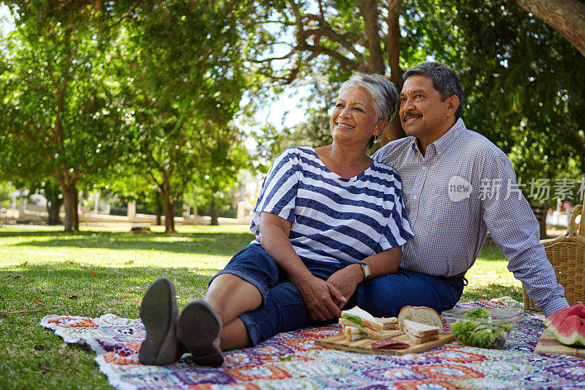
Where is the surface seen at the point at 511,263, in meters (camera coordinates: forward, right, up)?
(4.12, 1.53, -0.48)

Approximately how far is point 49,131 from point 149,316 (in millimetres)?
22652

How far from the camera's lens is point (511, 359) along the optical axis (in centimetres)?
324

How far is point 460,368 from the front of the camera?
2.89 metres

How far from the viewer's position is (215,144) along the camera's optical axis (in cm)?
2567

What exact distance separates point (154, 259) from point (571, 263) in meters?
7.39

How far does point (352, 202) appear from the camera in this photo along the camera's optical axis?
4058mm

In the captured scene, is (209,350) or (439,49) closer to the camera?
(209,350)

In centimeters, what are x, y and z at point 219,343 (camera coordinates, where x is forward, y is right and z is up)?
(280, -34, -70)

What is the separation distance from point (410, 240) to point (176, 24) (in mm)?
9929

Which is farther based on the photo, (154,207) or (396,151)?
(154,207)

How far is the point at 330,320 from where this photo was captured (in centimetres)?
394

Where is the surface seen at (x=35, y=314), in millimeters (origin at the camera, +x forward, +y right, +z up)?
(4167, -1791, -833)

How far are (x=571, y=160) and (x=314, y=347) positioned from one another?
2697cm

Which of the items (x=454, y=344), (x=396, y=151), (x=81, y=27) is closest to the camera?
(x=454, y=344)

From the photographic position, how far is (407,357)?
3.11m

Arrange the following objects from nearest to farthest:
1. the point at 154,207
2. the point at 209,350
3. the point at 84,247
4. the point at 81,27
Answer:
the point at 209,350, the point at 81,27, the point at 84,247, the point at 154,207

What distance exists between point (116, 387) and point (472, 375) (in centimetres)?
160

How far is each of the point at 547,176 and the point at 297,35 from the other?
42.9 feet

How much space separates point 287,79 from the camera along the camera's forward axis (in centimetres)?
1675

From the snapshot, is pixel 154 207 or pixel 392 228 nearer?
pixel 392 228

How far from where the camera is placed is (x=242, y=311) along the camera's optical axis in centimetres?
324

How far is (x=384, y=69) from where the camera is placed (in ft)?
45.0
